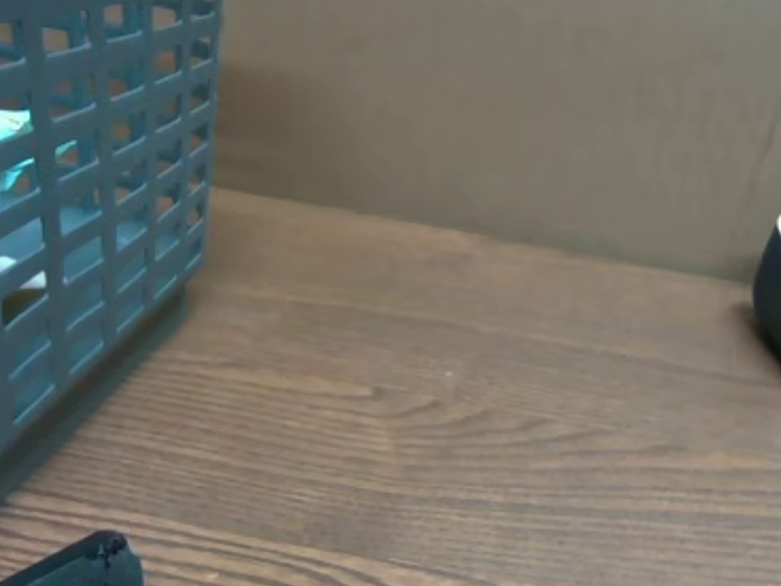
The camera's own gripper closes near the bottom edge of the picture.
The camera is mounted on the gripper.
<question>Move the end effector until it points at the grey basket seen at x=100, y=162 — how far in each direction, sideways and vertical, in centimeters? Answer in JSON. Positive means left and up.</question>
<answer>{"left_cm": 16.0, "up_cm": 1.0}</answer>
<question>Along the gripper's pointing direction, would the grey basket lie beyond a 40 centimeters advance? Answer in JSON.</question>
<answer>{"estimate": false}</answer>
